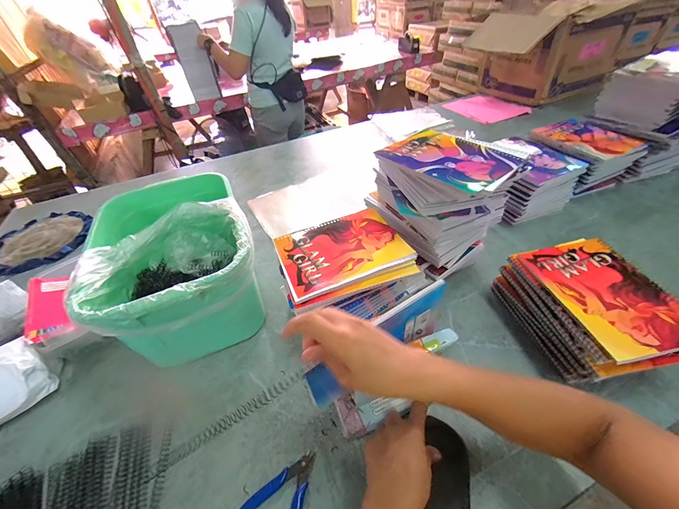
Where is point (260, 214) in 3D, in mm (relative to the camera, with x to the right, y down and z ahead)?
(-225, -115, 832)

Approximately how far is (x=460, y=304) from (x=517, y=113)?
4.015 feet

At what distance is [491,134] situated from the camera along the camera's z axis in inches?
48.09

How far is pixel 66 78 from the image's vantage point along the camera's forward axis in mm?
1902

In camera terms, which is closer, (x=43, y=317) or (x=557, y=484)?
(x=557, y=484)

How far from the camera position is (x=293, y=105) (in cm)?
176.6

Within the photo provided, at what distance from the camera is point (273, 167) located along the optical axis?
1.069 m

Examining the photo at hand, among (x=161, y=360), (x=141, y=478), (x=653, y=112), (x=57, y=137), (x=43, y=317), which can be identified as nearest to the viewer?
(x=141, y=478)

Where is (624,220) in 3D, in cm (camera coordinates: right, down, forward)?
(64.4, -7.8, 65.7)

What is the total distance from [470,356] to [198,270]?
508 mm

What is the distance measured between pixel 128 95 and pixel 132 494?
7.070ft

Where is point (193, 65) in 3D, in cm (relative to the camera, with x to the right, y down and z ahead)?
(-86.8, -111.8, 172.2)

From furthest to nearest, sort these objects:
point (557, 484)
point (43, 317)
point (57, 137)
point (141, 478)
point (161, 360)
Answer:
1. point (57, 137)
2. point (43, 317)
3. point (161, 360)
4. point (141, 478)
5. point (557, 484)

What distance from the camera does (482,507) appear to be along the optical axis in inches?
13.67

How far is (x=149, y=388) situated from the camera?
478mm

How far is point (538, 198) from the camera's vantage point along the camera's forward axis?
2.128 feet

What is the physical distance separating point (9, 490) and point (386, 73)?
2.932 meters

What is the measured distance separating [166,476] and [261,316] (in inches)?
9.85

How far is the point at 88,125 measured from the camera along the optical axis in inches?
65.80

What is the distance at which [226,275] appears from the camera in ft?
1.311

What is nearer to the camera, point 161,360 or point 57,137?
point 161,360

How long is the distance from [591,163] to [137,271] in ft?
3.399

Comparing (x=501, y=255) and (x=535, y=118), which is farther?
(x=535, y=118)
